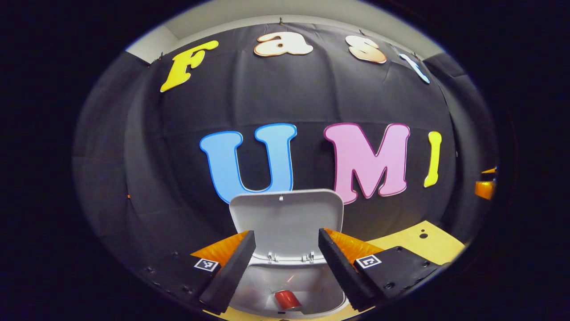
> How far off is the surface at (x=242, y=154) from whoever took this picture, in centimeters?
43.8 centimetres
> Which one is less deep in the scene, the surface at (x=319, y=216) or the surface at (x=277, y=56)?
the surface at (x=319, y=216)
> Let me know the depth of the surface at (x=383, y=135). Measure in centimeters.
40.0 centimetres
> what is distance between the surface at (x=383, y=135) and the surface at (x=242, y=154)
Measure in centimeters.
48.6 centimetres
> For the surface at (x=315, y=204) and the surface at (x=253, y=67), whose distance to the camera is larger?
the surface at (x=253, y=67)
